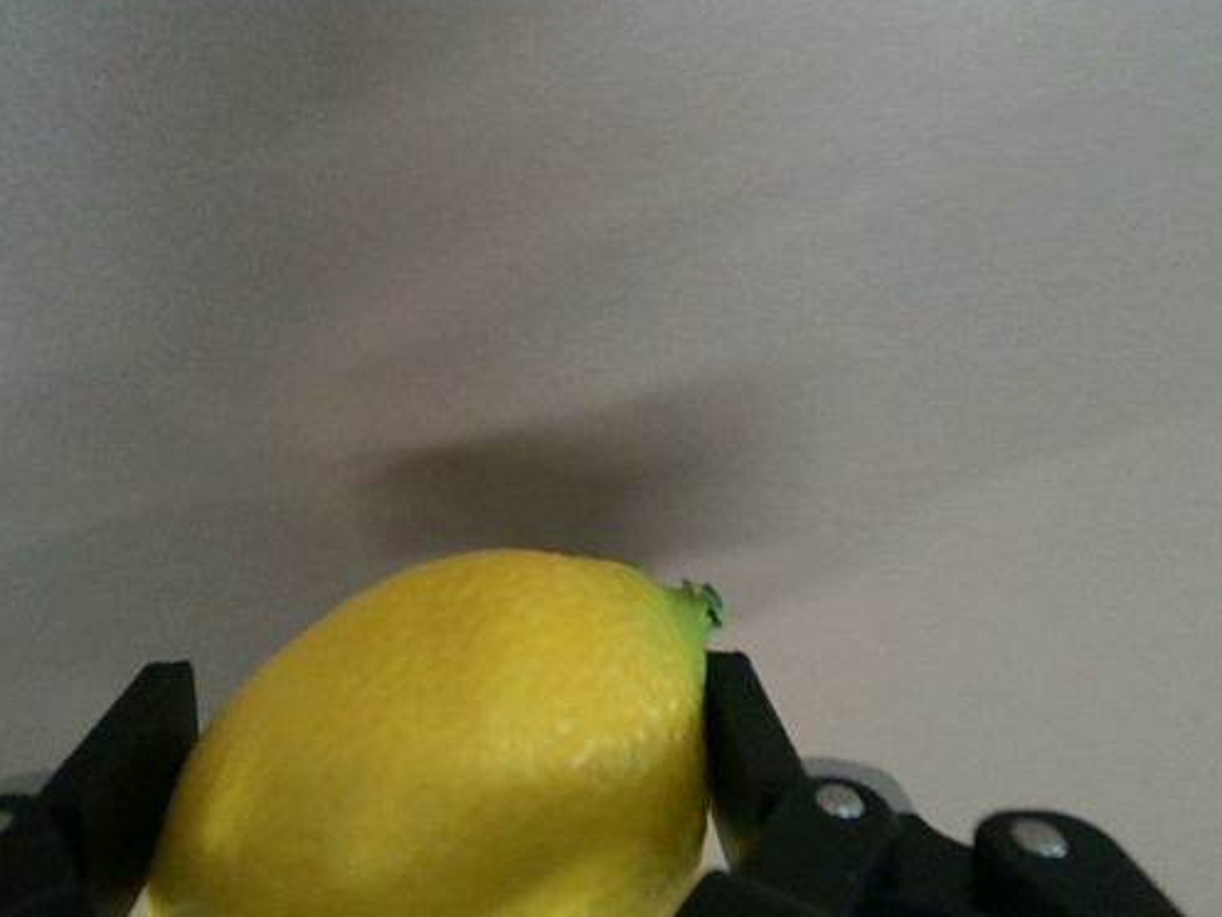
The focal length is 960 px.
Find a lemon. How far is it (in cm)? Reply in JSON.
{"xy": [469, 745], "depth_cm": 11.5}
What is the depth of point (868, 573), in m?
0.201
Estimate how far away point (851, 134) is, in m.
0.156
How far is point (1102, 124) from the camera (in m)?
0.158
